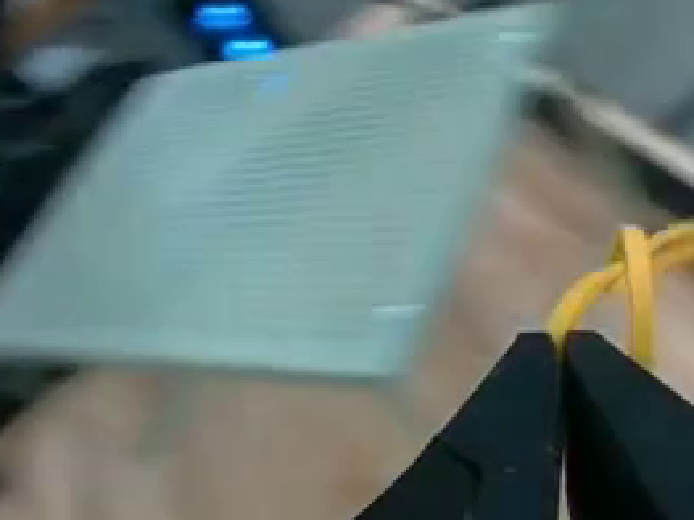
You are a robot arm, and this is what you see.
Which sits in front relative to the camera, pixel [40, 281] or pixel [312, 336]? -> pixel [312, 336]
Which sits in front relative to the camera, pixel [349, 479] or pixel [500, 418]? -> pixel [500, 418]
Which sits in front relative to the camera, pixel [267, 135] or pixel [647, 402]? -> pixel [647, 402]
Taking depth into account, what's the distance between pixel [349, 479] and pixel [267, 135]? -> 8.1 in
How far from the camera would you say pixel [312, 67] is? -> 20.8 in
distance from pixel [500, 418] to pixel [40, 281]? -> 19.4 in
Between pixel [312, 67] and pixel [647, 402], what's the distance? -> 18.5 in
